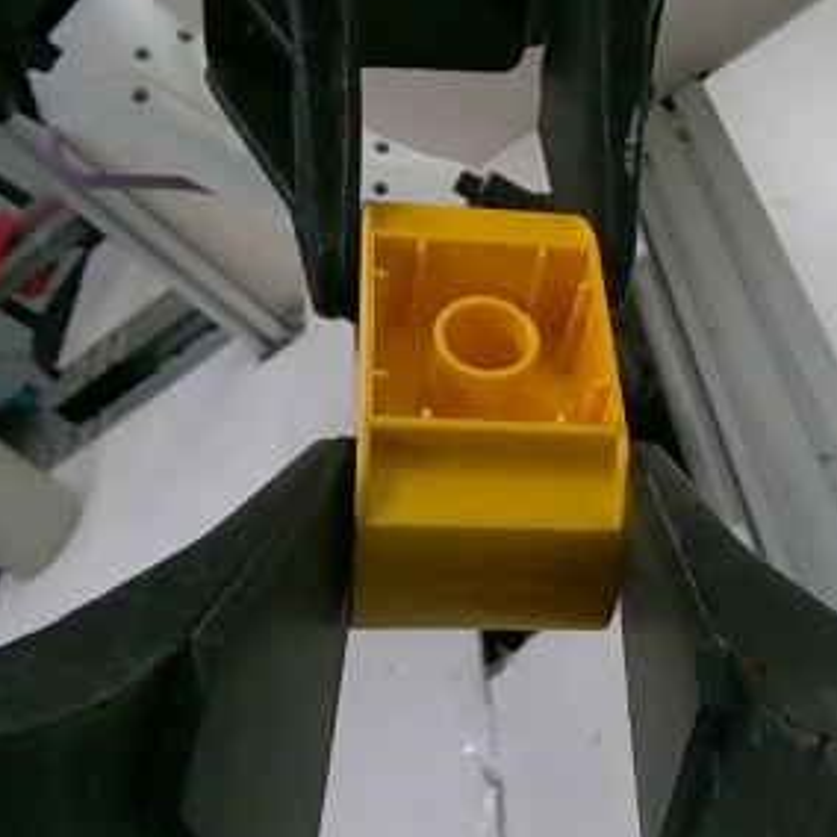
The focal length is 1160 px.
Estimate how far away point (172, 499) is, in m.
0.845
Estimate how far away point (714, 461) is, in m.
0.556
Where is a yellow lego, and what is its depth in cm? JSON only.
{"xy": [490, 422], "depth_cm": 13.4}
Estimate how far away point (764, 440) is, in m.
0.550
